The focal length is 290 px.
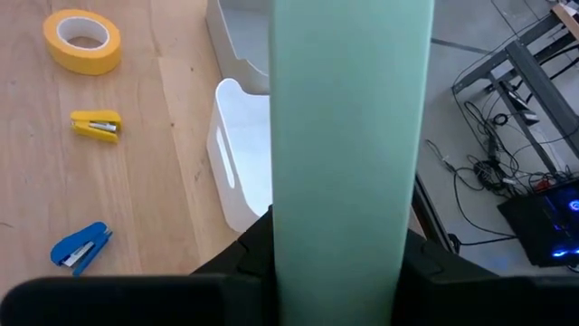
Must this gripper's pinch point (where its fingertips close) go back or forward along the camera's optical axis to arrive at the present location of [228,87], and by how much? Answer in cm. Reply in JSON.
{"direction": "forward", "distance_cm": 16.1}

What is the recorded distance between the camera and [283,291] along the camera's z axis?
6.5 cm

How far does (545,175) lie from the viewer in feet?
7.09

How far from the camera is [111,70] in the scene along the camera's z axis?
0.31 m

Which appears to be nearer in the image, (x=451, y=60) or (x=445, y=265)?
(x=445, y=265)

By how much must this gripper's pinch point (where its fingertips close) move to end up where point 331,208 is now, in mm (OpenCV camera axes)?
(-2, -10, -50)

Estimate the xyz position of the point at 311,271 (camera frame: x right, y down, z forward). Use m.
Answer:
(0.005, 0.023, 0.064)

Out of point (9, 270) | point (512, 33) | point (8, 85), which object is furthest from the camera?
point (512, 33)

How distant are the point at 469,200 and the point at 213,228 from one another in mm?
2124

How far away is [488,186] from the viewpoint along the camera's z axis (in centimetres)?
214.5

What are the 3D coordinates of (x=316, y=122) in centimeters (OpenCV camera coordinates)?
(0.5, -0.8, 5.4)

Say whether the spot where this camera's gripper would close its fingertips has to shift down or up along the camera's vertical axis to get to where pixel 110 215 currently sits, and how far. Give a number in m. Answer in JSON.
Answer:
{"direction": "down", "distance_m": 0.025}

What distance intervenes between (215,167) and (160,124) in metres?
0.08

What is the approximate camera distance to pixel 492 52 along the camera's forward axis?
3.20 m

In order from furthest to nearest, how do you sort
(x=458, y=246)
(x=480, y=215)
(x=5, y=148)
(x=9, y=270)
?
1. (x=480, y=215)
2. (x=458, y=246)
3. (x=5, y=148)
4. (x=9, y=270)

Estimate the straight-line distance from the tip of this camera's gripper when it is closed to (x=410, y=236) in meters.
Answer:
0.04

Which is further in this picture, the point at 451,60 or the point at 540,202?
the point at 451,60

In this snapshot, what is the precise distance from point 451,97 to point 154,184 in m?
2.78

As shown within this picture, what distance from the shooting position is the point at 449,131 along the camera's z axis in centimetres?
224.1

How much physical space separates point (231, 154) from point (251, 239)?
0.17m

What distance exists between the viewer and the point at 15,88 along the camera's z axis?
25.9cm

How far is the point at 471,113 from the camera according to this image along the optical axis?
8.347 feet

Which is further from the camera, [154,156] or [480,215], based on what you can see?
[480,215]

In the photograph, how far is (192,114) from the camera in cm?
32.7

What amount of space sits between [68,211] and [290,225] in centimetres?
25.4

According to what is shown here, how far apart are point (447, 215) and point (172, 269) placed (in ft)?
6.22

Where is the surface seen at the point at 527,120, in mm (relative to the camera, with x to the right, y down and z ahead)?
(1979, -366, 2411)
